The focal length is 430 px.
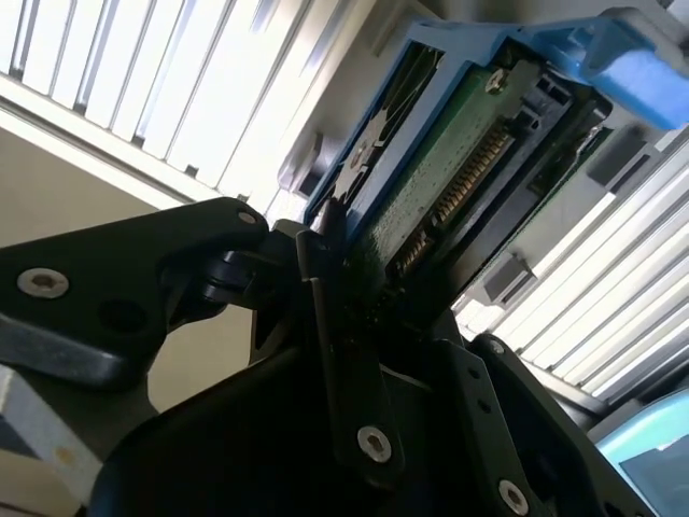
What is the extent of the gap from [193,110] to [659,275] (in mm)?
384

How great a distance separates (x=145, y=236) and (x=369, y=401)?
0.053 metres

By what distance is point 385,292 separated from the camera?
0.339 feet

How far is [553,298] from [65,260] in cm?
36.7

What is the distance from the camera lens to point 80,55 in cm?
26.7

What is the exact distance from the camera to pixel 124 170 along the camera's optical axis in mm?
305

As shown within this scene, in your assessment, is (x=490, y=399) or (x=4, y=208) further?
(x=4, y=208)

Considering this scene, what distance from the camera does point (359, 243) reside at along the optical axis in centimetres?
12.3

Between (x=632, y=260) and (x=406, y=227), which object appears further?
(x=632, y=260)

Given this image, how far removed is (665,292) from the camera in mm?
356

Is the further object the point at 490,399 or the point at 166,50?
the point at 166,50

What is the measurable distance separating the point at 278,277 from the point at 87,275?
0.043 m

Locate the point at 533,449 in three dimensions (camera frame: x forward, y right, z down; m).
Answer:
(0.090, 0.040, 0.040)

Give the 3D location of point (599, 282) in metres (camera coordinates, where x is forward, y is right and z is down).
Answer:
(0.350, 0.211, 0.017)

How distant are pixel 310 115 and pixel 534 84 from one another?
218 mm

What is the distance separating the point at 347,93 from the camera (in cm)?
27.4

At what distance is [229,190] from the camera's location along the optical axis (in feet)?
1.020

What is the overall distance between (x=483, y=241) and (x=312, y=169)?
214mm

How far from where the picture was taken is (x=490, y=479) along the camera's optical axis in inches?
2.63

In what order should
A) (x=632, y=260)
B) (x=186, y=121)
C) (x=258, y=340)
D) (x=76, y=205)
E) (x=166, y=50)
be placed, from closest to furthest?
(x=258, y=340)
(x=166, y=50)
(x=186, y=121)
(x=76, y=205)
(x=632, y=260)

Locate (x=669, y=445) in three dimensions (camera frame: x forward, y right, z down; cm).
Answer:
(39.1, 30.1, 17.0)

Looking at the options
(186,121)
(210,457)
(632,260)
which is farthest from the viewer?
(632,260)

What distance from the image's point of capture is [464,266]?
98 mm
